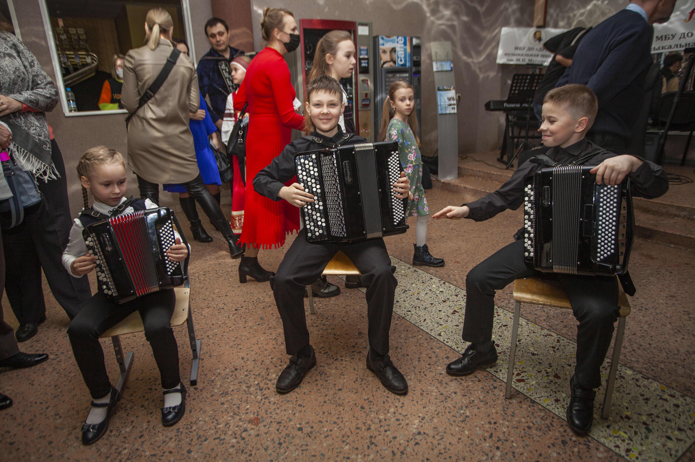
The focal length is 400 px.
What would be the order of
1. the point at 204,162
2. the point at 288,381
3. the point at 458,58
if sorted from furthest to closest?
the point at 458,58
the point at 204,162
the point at 288,381

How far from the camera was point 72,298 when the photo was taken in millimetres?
2137

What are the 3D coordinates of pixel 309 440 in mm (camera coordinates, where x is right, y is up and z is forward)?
(-143, -782, 1479)

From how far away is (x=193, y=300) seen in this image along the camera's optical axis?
99.1 inches

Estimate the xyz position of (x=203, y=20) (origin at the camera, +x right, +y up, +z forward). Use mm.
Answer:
(-1485, 2176, 4082)

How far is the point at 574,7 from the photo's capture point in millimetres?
5371

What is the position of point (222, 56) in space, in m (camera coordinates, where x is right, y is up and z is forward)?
(-1.19, 1.66, 3.76)

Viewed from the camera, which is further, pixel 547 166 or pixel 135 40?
pixel 135 40

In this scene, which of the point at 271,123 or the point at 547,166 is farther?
the point at 271,123

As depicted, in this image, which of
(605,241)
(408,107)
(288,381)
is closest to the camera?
(605,241)

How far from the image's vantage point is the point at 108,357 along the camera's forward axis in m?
2.00

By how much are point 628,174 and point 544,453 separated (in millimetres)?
1004

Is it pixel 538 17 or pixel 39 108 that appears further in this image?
pixel 538 17

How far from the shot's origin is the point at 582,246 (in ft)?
4.63

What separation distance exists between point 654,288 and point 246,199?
8.33 feet

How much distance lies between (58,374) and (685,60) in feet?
20.7

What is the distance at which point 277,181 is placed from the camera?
1898 mm

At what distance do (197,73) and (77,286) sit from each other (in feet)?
8.36

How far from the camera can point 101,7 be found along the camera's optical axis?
3660 mm

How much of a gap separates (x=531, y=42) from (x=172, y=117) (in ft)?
16.0

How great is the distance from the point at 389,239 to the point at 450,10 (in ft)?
12.2

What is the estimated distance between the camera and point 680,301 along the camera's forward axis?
2252 mm

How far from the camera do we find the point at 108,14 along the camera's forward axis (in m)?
3.70
